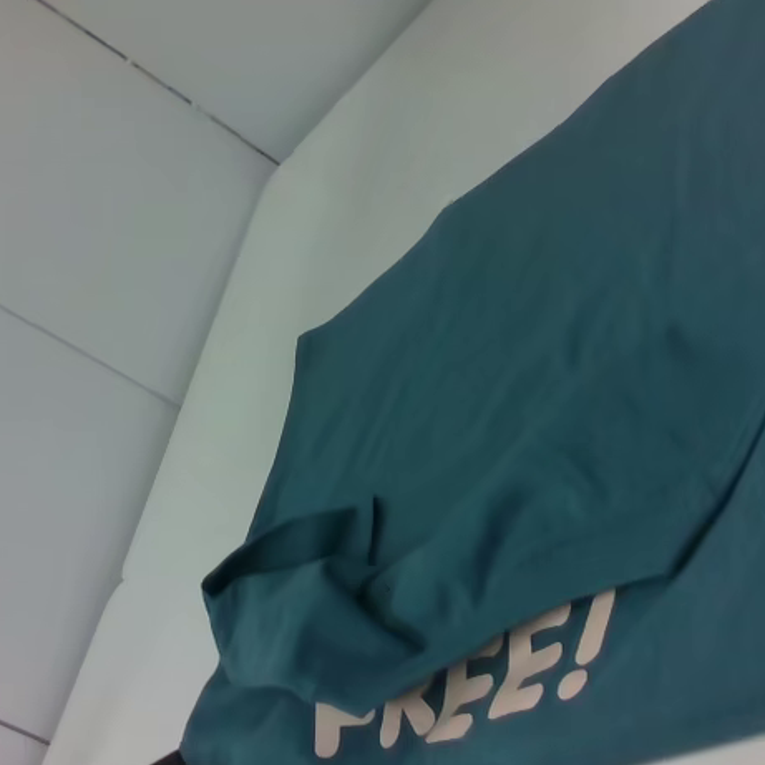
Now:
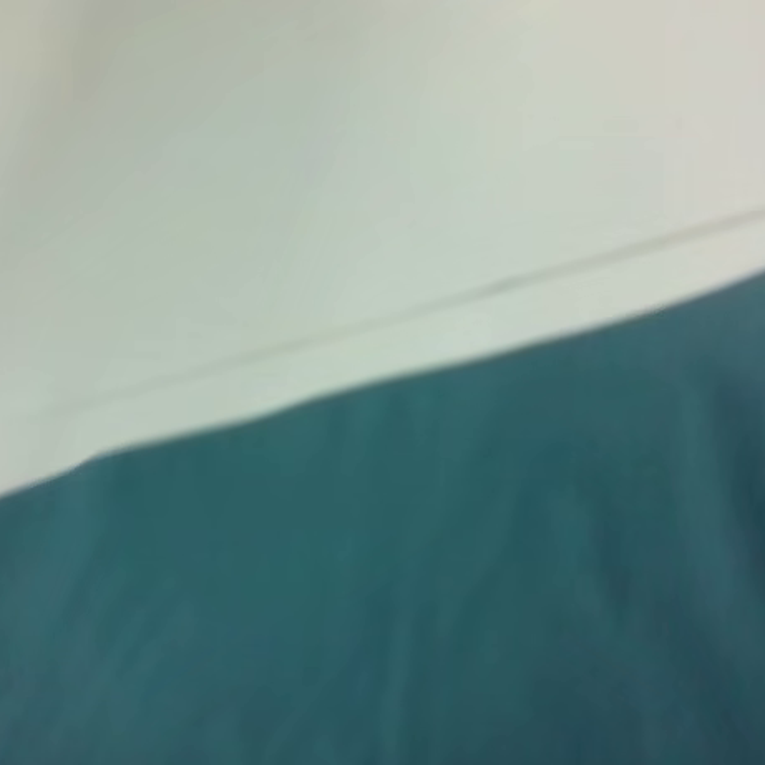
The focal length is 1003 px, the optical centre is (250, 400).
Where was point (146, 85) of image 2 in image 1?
[412, 190]
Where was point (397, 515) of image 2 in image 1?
[650, 460]
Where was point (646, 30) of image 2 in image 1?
out of view
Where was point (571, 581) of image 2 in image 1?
out of view
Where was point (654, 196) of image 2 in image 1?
out of view
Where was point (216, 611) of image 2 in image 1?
[488, 586]
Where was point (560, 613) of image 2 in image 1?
out of view
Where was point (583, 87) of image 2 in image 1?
out of view
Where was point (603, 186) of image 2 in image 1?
out of view
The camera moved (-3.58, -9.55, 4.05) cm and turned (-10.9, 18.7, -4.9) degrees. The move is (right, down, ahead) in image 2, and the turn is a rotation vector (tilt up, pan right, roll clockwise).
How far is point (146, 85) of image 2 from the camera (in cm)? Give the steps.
Same point in image 1: (412, 190)
Lens distortion: small
With the camera's turn undone = (412, 190) rotated by (10.9, -18.7, 4.9) degrees = (108, -19)
Shift in y = -19 − 85 = -104 px
Pixels from centre = -19 − 400 = -419 px
Depth = (focal length × move down − pixels from centre × move ahead) / shift = (1003 × (-9.55) − (-419) × 4.05) / (-104) = (-9578.65 − (-1696.95)) / (-104) = -7881.7 / (-104) = 75.8 cm
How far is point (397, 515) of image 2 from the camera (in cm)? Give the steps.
Same point in image 1: (650, 460)
Lens distortion: small
With the camera's turn undone = (650, 460) rotated by (10.9, -18.7, 4.9) degrees = (306, 288)
Shift in y = 288 − 515 = -227 px
Pixels from centre = 288 − 400 = -112 px
Depth = (focal length × move down − pixels from centre × move ahead) / shift = (1003 × (-9.55) − (-112) × 4.05) / (-227) = (-9578.65 − (-453.6)) / (-227) = -9125.05 / (-227) = 40.2 cm
